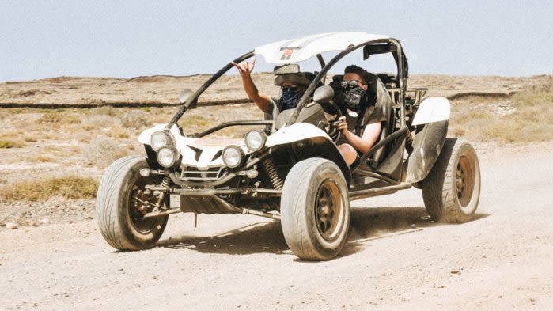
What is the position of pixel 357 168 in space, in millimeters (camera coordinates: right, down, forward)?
(829, 130, 7990)

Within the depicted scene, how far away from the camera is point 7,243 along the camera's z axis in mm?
9006

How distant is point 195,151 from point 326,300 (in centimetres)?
251

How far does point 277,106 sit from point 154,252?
6.64 feet

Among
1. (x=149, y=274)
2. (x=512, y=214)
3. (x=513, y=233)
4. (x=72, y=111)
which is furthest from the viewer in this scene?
(x=72, y=111)

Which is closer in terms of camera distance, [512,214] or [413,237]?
[413,237]

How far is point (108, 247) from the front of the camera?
8390mm

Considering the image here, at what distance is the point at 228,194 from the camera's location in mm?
7185

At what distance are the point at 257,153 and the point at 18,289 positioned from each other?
2361 mm

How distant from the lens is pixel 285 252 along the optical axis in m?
7.60

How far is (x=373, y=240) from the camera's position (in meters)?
8.10

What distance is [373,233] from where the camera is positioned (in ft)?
28.5

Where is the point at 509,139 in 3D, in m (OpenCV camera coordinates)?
(6.94, -0.47, 23.14)

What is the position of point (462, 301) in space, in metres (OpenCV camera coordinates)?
(1.24, 0.98, 5.21)

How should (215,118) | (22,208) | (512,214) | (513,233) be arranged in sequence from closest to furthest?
(513,233), (512,214), (22,208), (215,118)

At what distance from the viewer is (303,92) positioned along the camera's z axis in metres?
8.19

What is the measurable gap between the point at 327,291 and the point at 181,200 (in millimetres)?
2023

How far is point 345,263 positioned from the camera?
269 inches

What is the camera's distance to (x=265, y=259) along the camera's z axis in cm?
721

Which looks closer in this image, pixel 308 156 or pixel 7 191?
pixel 308 156

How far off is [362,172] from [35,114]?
41.9 meters

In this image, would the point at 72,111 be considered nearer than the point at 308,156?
No

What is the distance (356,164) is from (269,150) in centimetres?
124
